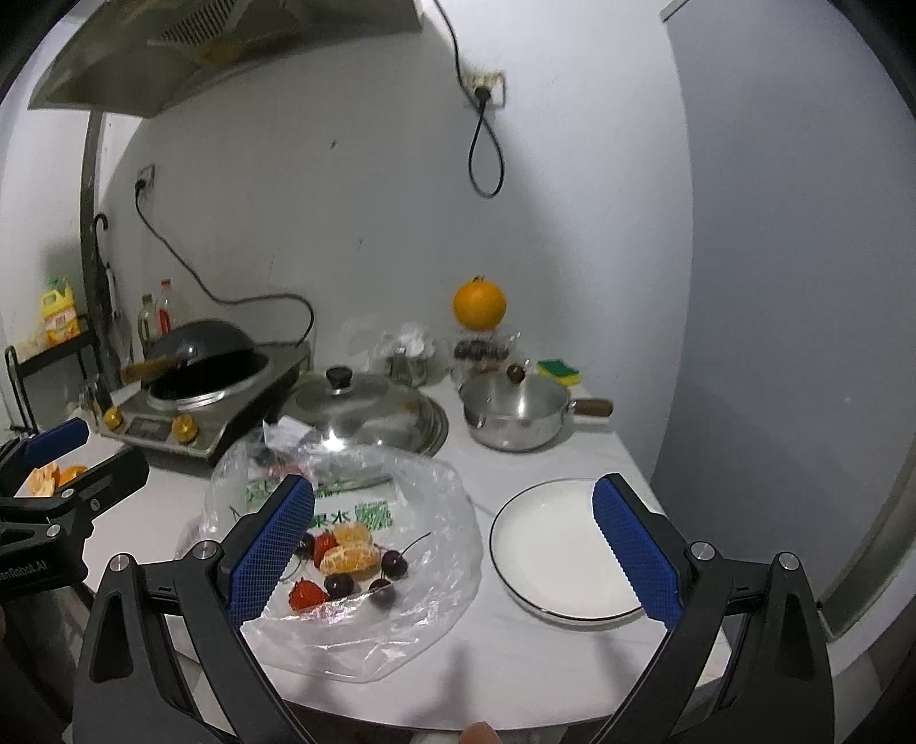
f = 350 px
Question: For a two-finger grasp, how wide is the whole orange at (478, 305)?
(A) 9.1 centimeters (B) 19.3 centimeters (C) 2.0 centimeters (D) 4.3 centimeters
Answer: (A)

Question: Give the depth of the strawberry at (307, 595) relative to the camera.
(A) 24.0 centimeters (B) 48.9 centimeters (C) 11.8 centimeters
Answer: (A)

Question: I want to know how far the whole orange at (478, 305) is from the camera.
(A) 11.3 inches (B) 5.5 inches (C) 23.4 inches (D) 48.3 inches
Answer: (C)

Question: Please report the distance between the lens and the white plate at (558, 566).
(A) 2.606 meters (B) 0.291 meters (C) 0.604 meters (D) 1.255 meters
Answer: (B)

